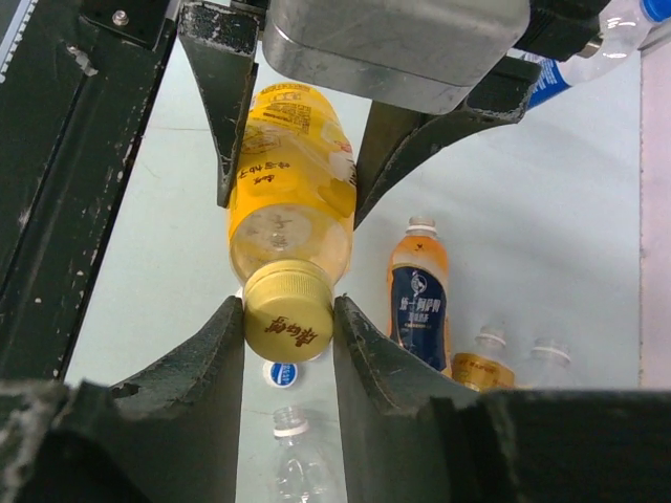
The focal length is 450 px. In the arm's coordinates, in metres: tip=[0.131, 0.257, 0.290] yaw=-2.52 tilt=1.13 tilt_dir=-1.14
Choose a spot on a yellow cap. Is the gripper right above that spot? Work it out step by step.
Yellow cap: at (288, 293)
Where the gripper would land: (288, 306)
Offset right in the picture ≈ -0.004 m
Offset up in the picture ≈ 0.003 m
Picture right, in the arm's axes = (cos(yaw), sin(yaw)) = (cos(-2.52), sin(-2.52)) = (-0.813, -0.582)
Picture up, in the arm's axes = (-sin(yaw), cos(yaw)) = (0.582, -0.813)
Move = offset right · picture right + offset up · picture up = -0.004 · (-0.813, -0.582) + 0.003 · (0.582, -0.813) = (0.005, 0.000) m
Target = tip + move = (0.131, 0.257) + (0.005, 0.000) = (0.136, 0.257) m
Distance to move = √(0.005² + 0.000²) = 0.005 m
Lined up (within 0.02 m)? 0.005 < 0.02, so yes
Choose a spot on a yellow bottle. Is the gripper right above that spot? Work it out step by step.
Yellow bottle: at (291, 201)
Where the gripper would land: (288, 306)
Offset right in the picture ≈ 0.007 m
Offset up in the picture ≈ 0.041 m
Picture right, in the arm's axes = (cos(yaw), sin(yaw)) = (cos(-2.52), sin(-2.52)) = (-0.813, -0.582)
Picture up, in the arm's axes = (-sin(yaw), cos(yaw)) = (0.582, -0.813)
Move = offset right · picture right + offset up · picture up = 0.007 · (-0.813, -0.582) + 0.041 · (0.582, -0.813) = (0.018, -0.037) m
Target = tip + move = (0.131, 0.257) + (0.018, -0.037) = (0.149, 0.220) m
Distance to move = √(0.018² + (-0.037)²) = 0.041 m
Lined up (within 0.02 m)? 0.041 ≥ 0.02, so no
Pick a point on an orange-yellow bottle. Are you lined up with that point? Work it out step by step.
Orange-yellow bottle: at (418, 262)
Where the gripper would land: (288, 306)
Offset right in the picture ≈ 0.222 m
Offset up in the picture ≈ 0.067 m
Picture right, in the arm's axes = (cos(yaw), sin(yaw)) = (cos(-2.52), sin(-2.52)) = (-0.813, -0.582)
Picture up, in the arm's axes = (-sin(yaw), cos(yaw)) = (0.582, -0.813)
Move = offset right · picture right + offset up · picture up = 0.222 · (-0.813, -0.582) + 0.067 · (0.582, -0.813) = (-0.141, -0.184) m
Target = tip + move = (0.131, 0.257) + (-0.141, -0.184) = (-0.010, 0.073) m
Distance to move = √((-0.141)² + (-0.184)²) = 0.232 m
Lined up (within 0.02 m)? 0.232 ≥ 0.02, so no
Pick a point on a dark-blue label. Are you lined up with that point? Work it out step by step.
Dark-blue label: at (418, 292)
Where the gripper would land: (288, 306)
Offset right in the picture ≈ 0.220 m
Offset up in the picture ≈ 0.038 m
Picture right, in the arm's axes = (cos(yaw), sin(yaw)) = (cos(-2.52), sin(-2.52)) = (-0.813, -0.582)
Picture up, in the arm's axes = (-sin(yaw), cos(yaw)) = (0.582, -0.813)
Move = offset right · picture right + offset up · picture up = 0.220 · (-0.813, -0.582) + 0.038 · (0.582, -0.813) = (-0.157, -0.159) m
Target = tip + move = (0.131, 0.257) + (-0.157, -0.159) = (-0.026, 0.098) m
Distance to move = √((-0.157)² + (-0.159)²) = 0.223 m
Lined up (within 0.02 m)? 0.223 ≥ 0.02, so no
